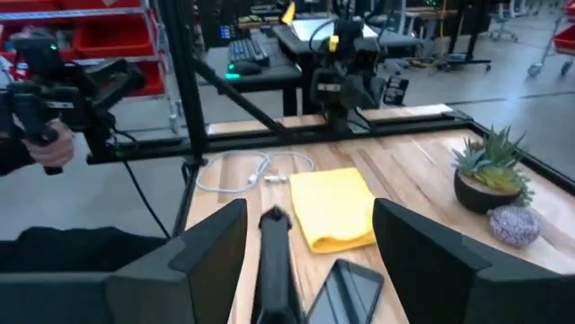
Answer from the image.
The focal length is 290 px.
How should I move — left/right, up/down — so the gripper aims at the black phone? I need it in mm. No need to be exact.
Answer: 67 mm right and 257 mm down, roughly.
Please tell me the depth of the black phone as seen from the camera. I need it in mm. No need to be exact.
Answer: About 387 mm.
